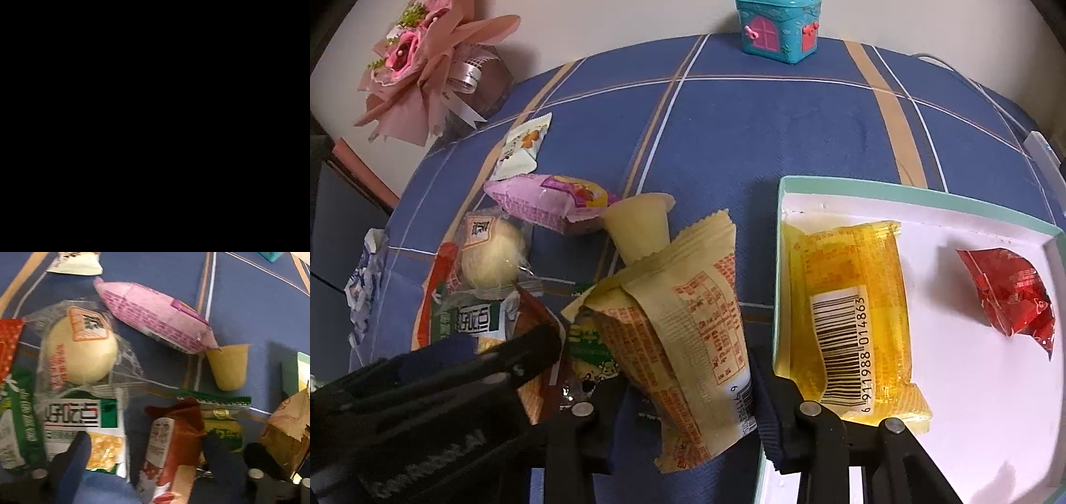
Which is closer to the camera if you compare pixel (71, 350) and pixel (138, 420)? pixel (71, 350)
does the red-and-white packet at (172, 468) exceed 20 cm in distance from the camera
(yes/no) no
Which sits closer to the camera, pixel (37, 466) or the bench at (162, 253), in this frame? pixel (37, 466)
Along the viewing direction, how far away is pixel (238, 410)? approx. 16.7 cm
the camera and pixel (213, 357) less than 8 cm apart? (yes/no) no
